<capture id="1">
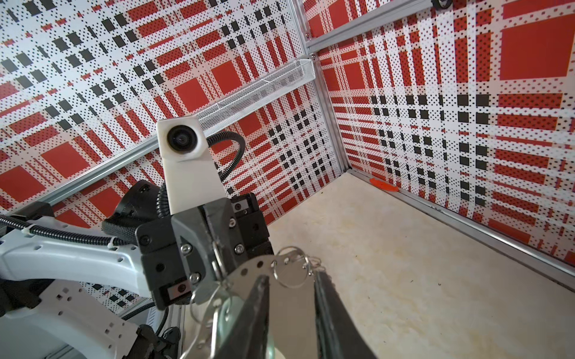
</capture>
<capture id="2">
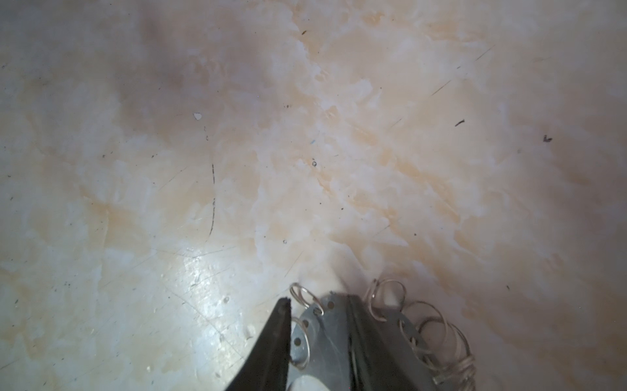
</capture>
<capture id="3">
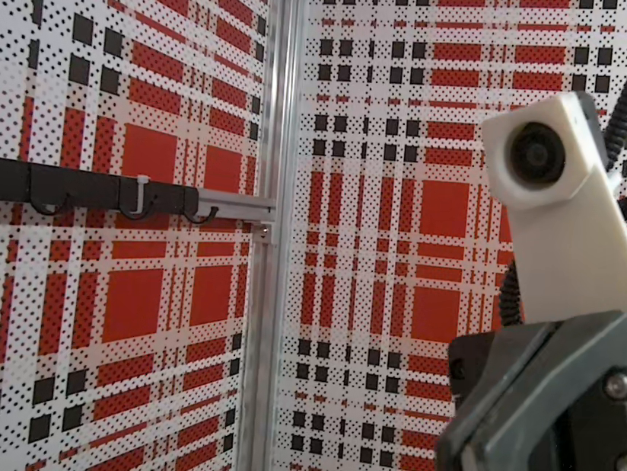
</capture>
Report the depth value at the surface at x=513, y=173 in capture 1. about 14.9 in
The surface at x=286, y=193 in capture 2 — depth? about 5.8 in
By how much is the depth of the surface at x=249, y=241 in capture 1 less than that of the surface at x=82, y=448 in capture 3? 17.0 in
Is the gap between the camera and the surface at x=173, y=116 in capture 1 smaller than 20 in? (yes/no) no
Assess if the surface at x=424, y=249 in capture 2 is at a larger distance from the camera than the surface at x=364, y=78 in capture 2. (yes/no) no
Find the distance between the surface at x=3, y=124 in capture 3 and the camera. about 20.2 in
